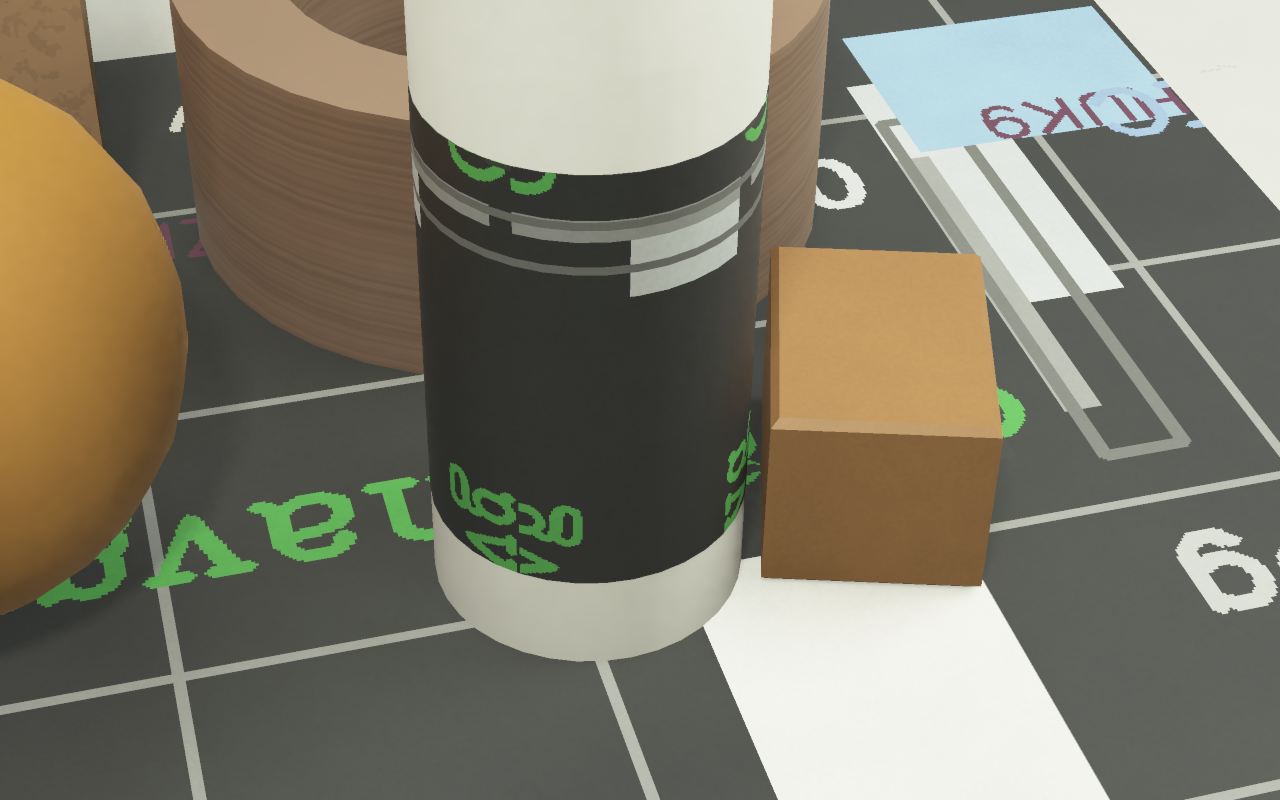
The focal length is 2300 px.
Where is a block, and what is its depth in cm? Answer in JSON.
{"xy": [877, 418], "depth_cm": 31.7}
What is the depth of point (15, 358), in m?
0.284
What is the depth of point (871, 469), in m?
0.320
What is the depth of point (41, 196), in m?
0.292
